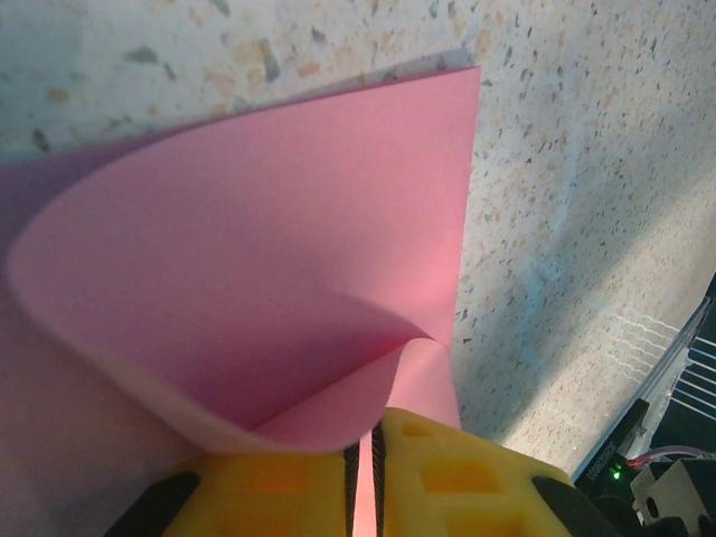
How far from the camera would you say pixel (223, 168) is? About 54 mm
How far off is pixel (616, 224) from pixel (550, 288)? About 49 mm
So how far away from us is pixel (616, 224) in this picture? About 169 mm
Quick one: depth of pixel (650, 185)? About 181 mm
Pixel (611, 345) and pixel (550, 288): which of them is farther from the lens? Pixel (611, 345)
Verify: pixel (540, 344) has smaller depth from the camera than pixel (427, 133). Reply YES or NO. NO
